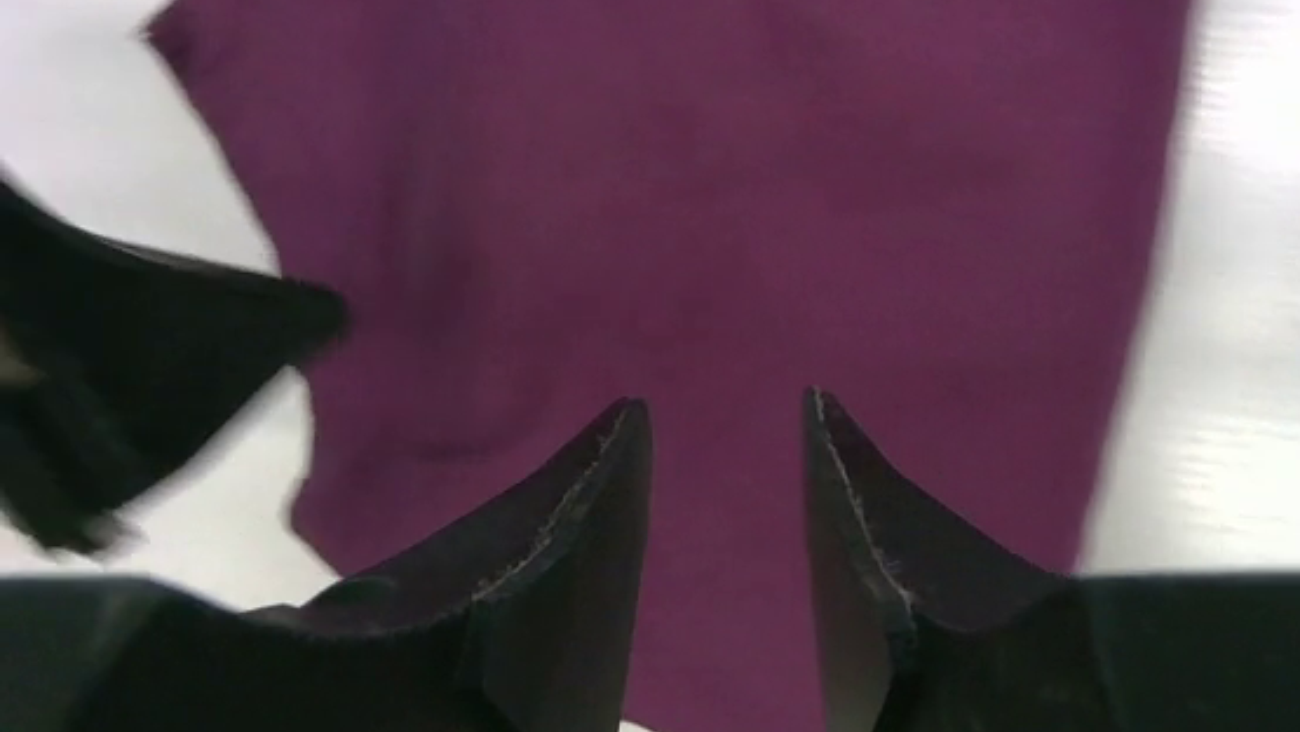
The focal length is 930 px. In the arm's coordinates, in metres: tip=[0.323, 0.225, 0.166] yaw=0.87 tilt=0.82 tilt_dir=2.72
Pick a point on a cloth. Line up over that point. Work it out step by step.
Cloth: pixel (752, 83)
Going straight down, the gripper lands at: (857, 326)
Offset right in the picture ~ -0.032 m
Offset up in the picture ~ 0.070 m
Picture right, in the arm's axes = (cos(yaw), sin(yaw)) = (cos(0.87), sin(0.87)) = (0.645, 0.764)
Picture up, in the arm's axes = (-sin(yaw), cos(yaw)) = (-0.764, 0.645)
Move = offset right * picture right + offset up * picture up = -0.032 * (0.645, 0.764) + 0.070 * (-0.764, 0.645) = (-0.074, 0.021) m
Target = tip + move = (0.323, 0.225) + (-0.074, 0.021) = (0.249, 0.246) m
Length of the move = sqrt((-0.074)**2 + 0.021**2) = 0.077 m
Lined up before the move (within 0.02 m)? 0.077 >= 0.02, so no
